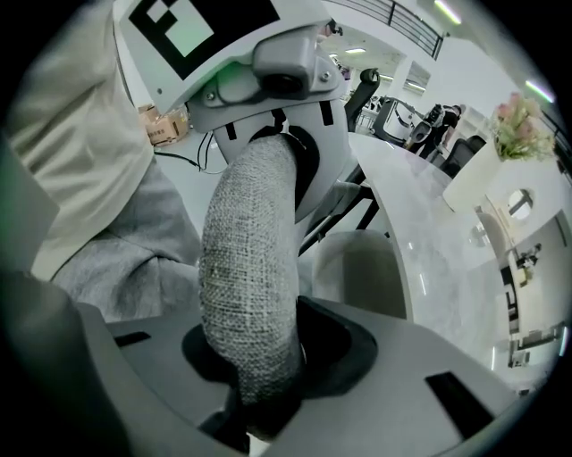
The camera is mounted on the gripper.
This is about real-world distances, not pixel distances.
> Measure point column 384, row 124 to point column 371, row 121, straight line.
About 0.75m.
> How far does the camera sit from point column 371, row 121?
About 2.77m.
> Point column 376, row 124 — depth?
About 2.42m.
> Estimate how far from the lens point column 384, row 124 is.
About 2.25m.
